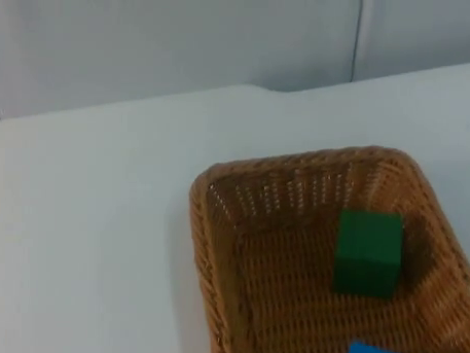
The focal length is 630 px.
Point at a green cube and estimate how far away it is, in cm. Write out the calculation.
Position in the image: (368, 251)
Opposite edges: (364, 296), (372, 212)
Apparent span = √((372 − 364)² + (296 − 212)²) = 84 px
Physical span ≈ 6.7 cm
Distance = focal length × physical span / apparent span = 630 × 6.7 / 84 = 50.2 cm
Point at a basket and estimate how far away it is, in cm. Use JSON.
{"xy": [206, 267], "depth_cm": 46.2}
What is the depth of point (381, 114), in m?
0.673
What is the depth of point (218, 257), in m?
0.480
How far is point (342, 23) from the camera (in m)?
0.686
